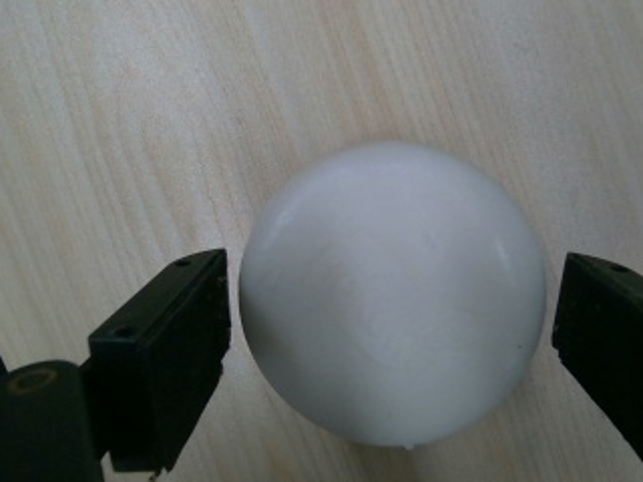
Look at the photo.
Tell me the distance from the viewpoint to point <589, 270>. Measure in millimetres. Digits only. 80
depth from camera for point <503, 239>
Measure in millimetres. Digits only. 87
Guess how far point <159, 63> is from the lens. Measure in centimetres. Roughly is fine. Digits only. 12
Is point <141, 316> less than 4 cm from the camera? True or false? false
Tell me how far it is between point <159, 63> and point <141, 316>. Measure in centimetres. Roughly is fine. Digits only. 8
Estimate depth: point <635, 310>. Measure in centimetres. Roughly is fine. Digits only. 7
